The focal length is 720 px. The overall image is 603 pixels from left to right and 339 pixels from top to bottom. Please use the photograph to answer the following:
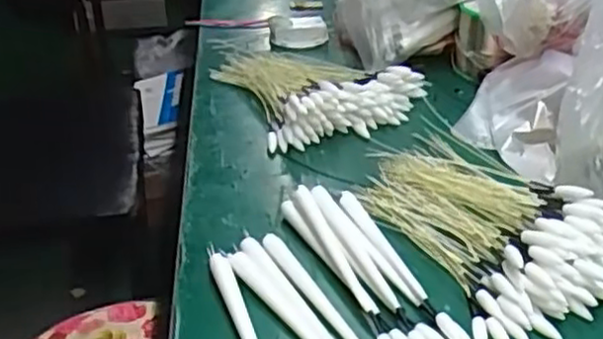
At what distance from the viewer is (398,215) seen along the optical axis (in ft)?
1.63

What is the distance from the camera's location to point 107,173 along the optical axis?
1.32 metres

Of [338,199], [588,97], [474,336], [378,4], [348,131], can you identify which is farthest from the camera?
[378,4]

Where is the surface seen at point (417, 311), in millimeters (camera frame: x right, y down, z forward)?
(68, 82, 413)

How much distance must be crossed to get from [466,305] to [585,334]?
70 millimetres

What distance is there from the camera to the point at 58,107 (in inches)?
55.04

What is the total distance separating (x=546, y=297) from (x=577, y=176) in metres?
0.10

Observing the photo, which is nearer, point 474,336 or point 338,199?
point 474,336

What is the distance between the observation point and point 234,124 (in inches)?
24.68

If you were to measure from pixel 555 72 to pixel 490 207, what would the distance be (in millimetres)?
169

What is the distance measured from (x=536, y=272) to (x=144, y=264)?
1363 millimetres

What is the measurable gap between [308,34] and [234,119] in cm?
18.9

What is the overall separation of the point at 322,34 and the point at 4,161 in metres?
0.85

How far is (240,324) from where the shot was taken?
41.2 cm

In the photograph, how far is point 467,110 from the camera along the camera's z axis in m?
0.64

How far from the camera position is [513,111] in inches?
23.25

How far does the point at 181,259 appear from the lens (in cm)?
46.7

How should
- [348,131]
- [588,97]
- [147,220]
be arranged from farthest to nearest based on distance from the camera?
[147,220] → [348,131] → [588,97]

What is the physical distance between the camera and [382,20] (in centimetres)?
72.8

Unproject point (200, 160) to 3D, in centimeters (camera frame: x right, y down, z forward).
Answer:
(-7.9, -0.7, 57.9)

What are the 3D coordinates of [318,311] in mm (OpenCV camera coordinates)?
(11, 81, 415)

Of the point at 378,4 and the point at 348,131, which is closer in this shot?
the point at 348,131

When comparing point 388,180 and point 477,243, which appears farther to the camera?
point 388,180
